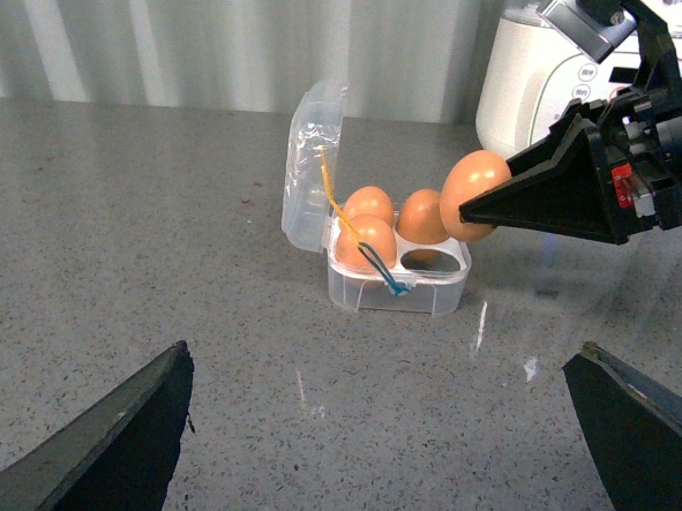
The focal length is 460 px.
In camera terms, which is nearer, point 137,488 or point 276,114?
point 137,488

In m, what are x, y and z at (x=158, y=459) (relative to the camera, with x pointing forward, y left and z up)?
(0.084, 0.034, -0.038)

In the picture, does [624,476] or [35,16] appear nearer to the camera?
[624,476]

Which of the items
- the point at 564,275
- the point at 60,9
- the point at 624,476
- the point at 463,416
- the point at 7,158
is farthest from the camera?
the point at 60,9

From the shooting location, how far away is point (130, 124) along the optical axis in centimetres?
67.0

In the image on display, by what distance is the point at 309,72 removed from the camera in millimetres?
721

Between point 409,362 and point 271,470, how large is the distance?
10.6cm

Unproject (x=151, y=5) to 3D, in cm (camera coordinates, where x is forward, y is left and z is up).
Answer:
(67.7, 27.9, 36.9)

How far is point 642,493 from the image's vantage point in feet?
0.263

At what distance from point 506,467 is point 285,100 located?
2.141 feet

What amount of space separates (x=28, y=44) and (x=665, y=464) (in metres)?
0.910

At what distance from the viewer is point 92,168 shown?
1.702ft

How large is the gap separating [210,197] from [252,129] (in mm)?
240

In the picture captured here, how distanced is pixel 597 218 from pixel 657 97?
60mm

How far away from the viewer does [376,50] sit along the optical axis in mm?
702

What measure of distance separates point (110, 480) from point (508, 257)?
14.79 inches

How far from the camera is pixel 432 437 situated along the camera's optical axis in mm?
238

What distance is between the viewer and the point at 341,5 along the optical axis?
0.671 metres

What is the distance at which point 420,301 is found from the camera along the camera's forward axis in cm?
31.6

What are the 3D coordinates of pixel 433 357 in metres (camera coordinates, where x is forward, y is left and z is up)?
(0.289, -0.058, -0.064)

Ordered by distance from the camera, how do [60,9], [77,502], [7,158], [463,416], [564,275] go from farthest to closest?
[60,9], [7,158], [564,275], [463,416], [77,502]

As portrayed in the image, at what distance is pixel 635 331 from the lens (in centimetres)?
32.1

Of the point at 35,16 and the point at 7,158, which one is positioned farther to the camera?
the point at 35,16
